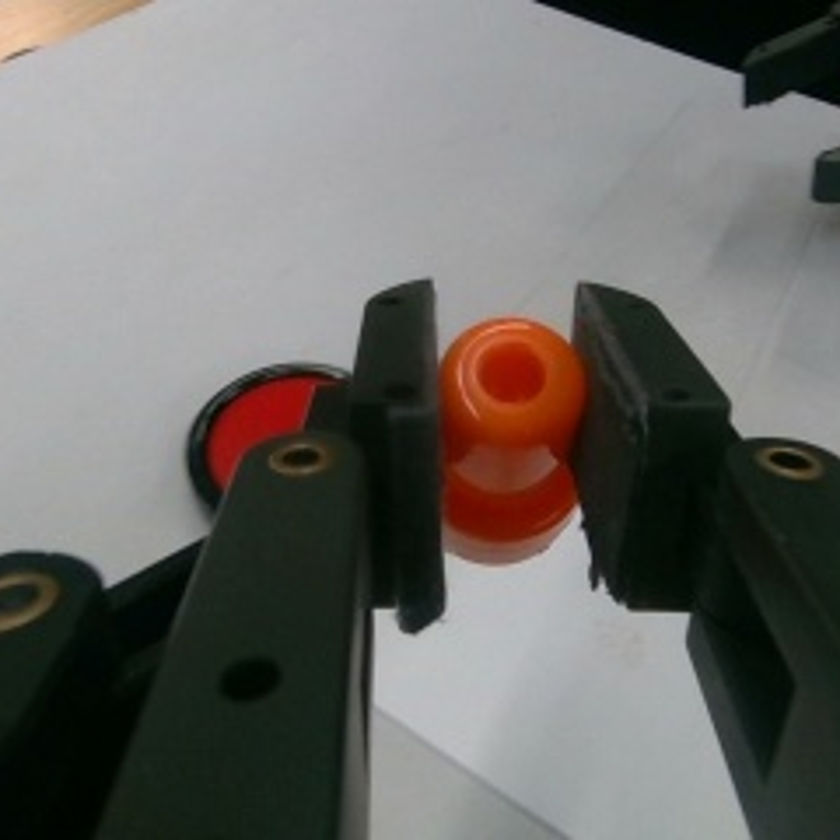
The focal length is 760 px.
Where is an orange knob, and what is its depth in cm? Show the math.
Location: (509, 365)
Edges: (512, 320), (512, 561)
Span in pixels = 561 − 320 = 241 px
True span ≈ 3.5 cm
Depth = focal length × true span / span in pixels = 760 × 3.5 / 241 = 11.0 cm
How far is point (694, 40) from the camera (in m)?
0.543
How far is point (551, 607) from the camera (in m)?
0.224
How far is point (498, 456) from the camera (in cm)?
10.2
